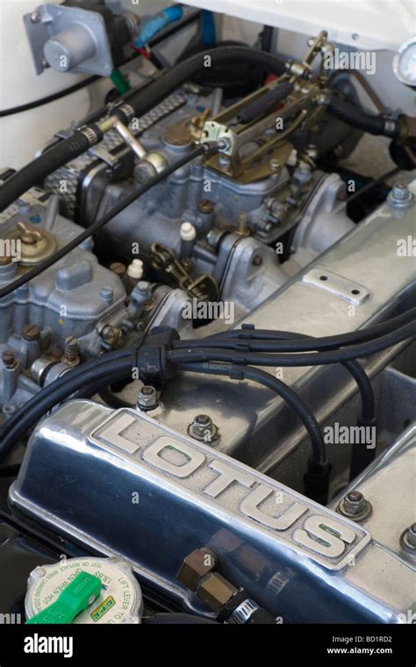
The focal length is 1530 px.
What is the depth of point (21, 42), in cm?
112.6
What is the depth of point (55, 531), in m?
0.883
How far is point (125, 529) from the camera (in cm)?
85.1
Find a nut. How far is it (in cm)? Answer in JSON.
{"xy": [197, 567], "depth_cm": 79.8}
